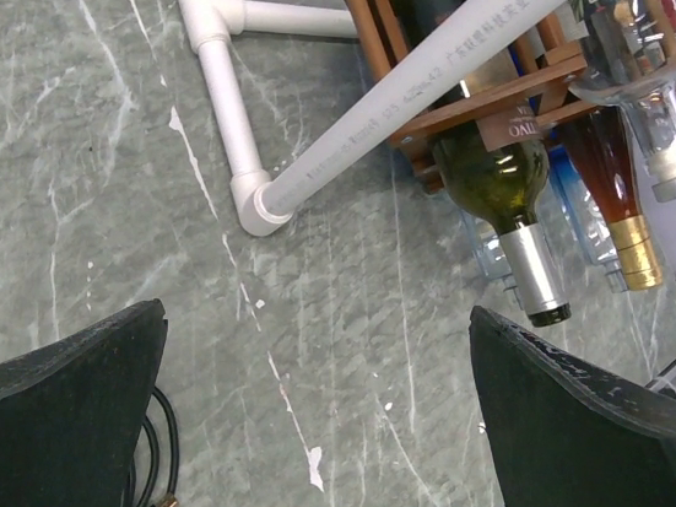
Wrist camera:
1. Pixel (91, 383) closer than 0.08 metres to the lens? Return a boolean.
False
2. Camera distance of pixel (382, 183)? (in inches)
~20.4 inches
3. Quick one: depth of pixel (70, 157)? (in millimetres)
~383 millimetres
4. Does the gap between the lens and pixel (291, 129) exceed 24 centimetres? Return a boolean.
True
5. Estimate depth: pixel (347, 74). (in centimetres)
~53.6 centimetres
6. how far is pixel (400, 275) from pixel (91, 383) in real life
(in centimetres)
~40.9 centimetres
